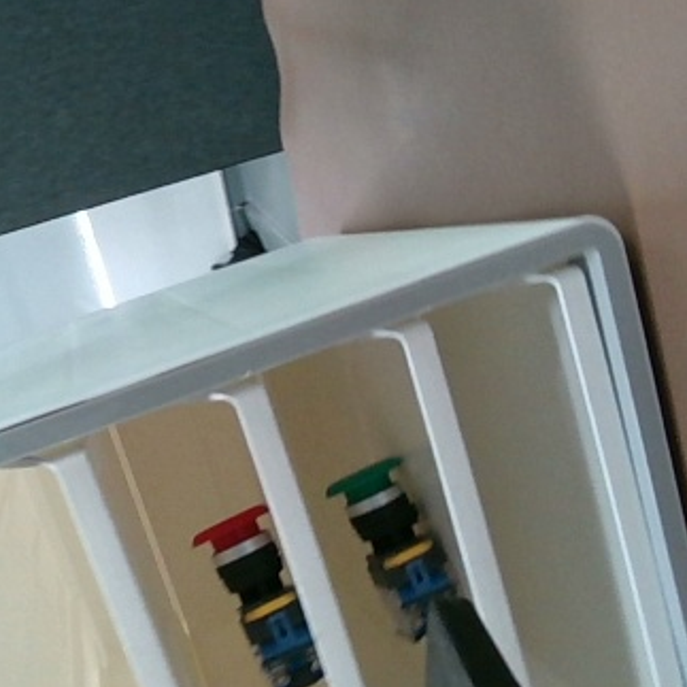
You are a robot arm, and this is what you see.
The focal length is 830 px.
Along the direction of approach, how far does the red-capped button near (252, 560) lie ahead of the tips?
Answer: ~19.0 cm.
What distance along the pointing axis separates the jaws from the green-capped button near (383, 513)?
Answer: ~20.8 cm.
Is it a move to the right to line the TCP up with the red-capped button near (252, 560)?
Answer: Yes.
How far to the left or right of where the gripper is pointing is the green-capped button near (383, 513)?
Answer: 7.7 cm right.
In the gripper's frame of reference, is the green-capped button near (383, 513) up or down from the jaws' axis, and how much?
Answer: 4.0 cm down.
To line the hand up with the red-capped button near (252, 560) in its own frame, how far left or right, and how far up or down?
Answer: 1.7 cm right, 5.5 cm down.
